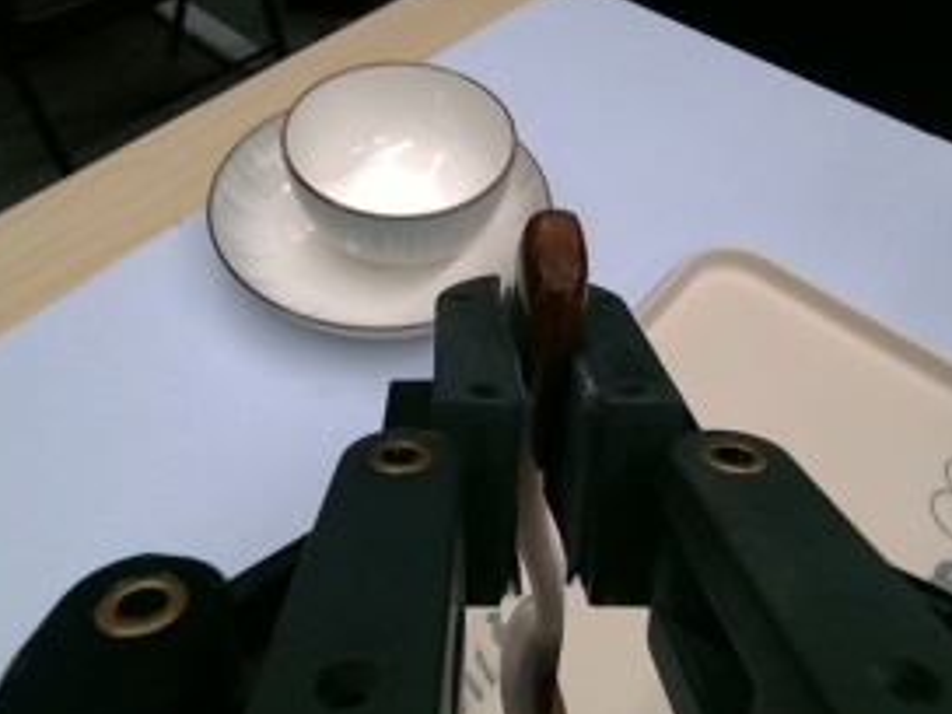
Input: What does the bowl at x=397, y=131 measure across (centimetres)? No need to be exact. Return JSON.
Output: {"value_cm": 11}
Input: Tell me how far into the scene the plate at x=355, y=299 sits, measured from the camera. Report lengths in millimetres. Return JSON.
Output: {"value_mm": 393}
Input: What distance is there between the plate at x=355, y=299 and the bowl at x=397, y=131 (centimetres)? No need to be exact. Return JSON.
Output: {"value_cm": 10}
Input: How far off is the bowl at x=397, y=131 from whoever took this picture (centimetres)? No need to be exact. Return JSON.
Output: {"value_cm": 41}
